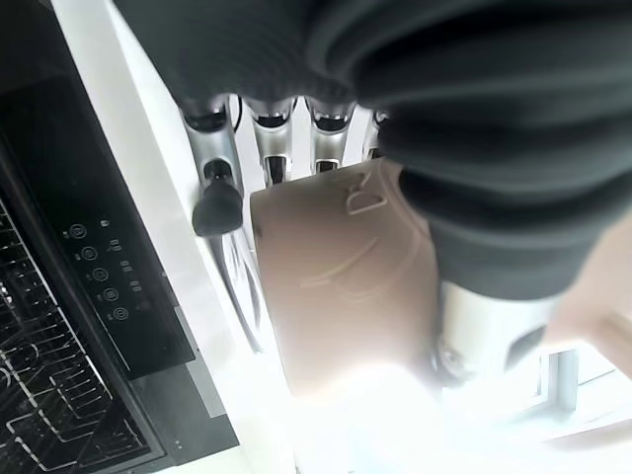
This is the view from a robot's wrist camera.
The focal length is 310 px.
camera proximity the spot at pixel <281, 215> vs the spot at pixel <439, 280>: The spot at pixel <439, 280>
nearest to cam (the spot at pixel <455, 229>|the spot at pixel <24, 41>): The spot at pixel <455, 229>
the spot at pixel <355, 364> depth (from camera): 9.3cm
the spot at pixel <291, 197> depth from viewpoint: 10.3cm
Euclidean distance the spot at pixel <281, 215> to the spot at pixel <455, 229>: 5.6cm
depth reading for the spot at pixel <388, 349>: 9.1cm
